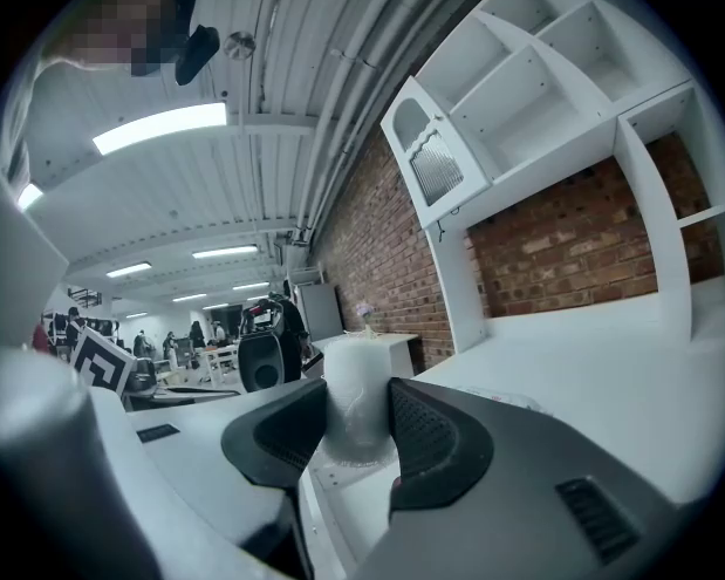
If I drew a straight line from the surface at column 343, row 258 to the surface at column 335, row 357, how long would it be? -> approximately 2.23 meters
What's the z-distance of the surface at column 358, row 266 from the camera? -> approximately 1.93 meters
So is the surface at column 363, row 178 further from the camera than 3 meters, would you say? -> no
